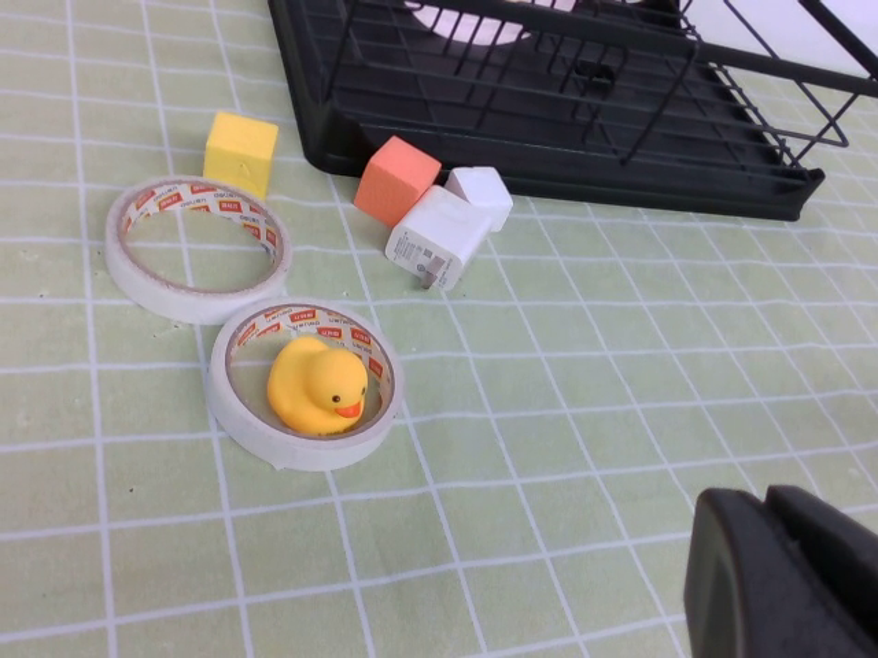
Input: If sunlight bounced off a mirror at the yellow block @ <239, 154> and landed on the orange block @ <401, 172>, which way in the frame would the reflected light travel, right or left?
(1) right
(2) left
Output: (1) right
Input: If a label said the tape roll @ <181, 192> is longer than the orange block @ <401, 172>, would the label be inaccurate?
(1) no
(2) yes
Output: (1) no
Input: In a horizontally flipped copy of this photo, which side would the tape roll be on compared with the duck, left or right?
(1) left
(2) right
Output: (2) right
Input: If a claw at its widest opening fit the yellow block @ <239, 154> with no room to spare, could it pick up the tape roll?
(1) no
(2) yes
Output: (1) no
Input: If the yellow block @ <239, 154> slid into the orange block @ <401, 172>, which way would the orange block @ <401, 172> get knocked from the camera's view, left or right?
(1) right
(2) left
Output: (1) right
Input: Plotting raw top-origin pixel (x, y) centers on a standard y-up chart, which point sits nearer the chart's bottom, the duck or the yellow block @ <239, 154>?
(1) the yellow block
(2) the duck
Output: (1) the yellow block
